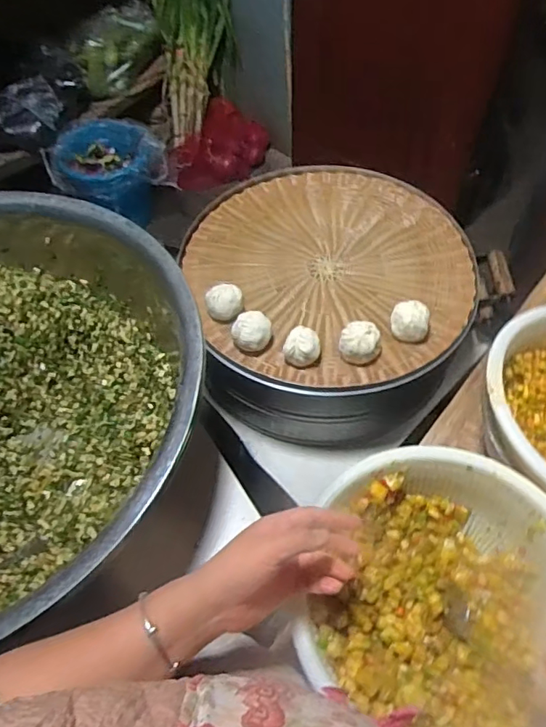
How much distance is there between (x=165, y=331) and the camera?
82.0 cm

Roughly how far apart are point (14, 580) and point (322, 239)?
75.0 centimetres

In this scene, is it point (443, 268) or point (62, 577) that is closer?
point (62, 577)

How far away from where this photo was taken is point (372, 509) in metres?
0.587

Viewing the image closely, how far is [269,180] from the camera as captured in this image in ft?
3.642

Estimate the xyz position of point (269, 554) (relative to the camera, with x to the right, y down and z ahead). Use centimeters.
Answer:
(-0.3, 15.2, 42.4)

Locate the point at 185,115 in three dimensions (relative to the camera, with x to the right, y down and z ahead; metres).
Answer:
(-0.362, -1.026, 2.209)

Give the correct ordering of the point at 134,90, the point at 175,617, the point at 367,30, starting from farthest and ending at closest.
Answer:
the point at 134,90 > the point at 367,30 > the point at 175,617

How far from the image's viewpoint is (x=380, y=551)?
22.86 inches

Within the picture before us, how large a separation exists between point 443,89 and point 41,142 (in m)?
1.410

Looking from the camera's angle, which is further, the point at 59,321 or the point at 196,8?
the point at 196,8

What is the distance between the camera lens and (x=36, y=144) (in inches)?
75.24

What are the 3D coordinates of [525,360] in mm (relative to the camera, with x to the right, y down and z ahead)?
(333, -4, 705)

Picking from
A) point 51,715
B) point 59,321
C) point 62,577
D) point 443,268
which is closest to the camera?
point 51,715

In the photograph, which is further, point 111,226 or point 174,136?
point 174,136

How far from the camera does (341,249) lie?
3.336 ft

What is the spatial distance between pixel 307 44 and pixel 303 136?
1.068 feet

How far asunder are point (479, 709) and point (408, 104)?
6.123 feet

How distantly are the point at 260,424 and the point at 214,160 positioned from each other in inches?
63.08

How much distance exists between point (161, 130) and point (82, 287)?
5.707 feet

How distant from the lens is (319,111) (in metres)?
2.018

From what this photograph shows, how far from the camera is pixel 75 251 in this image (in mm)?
877

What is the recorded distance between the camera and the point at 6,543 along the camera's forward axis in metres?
0.674
